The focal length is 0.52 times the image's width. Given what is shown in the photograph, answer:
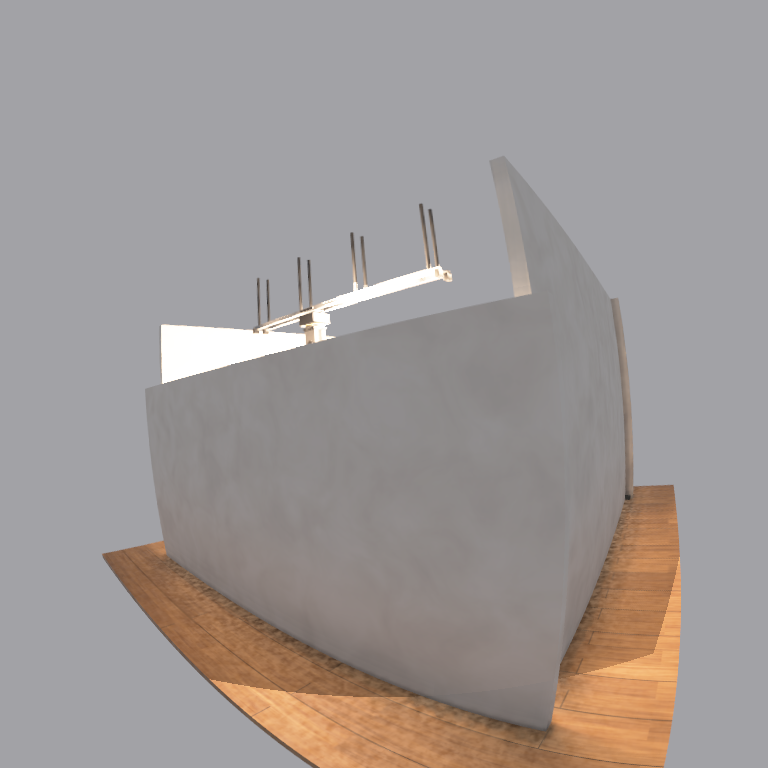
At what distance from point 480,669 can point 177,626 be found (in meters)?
2.103

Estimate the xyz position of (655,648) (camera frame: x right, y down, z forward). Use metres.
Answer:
(1.469, 1.431, 1.464)

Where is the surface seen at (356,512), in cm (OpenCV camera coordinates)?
(-12.7, 59.2, 177.0)

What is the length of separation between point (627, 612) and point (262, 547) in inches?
93.48

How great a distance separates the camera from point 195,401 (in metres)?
2.803

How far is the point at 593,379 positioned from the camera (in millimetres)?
2383

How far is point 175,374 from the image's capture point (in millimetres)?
3779

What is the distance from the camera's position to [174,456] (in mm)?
3150

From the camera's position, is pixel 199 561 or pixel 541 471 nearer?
pixel 541 471

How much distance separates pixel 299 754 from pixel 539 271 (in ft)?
7.625

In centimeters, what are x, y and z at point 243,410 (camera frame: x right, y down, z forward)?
(-86.5, 16.3, 234.8)

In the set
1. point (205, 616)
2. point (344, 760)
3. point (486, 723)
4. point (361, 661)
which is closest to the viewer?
point (344, 760)

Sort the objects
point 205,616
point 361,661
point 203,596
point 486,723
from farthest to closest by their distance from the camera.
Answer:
point 203,596, point 205,616, point 361,661, point 486,723

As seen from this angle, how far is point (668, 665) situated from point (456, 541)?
4.685 ft

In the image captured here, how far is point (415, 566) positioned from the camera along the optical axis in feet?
5.142

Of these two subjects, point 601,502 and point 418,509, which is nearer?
point 418,509

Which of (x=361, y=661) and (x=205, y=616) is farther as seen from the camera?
(x=205, y=616)

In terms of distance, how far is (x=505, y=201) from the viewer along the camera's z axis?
1432 mm

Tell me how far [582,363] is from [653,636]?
66.09 inches

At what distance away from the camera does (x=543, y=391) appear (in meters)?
1.234

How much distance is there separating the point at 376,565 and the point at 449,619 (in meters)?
0.424

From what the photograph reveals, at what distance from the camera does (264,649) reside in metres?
2.011

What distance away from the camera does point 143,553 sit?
356.6cm
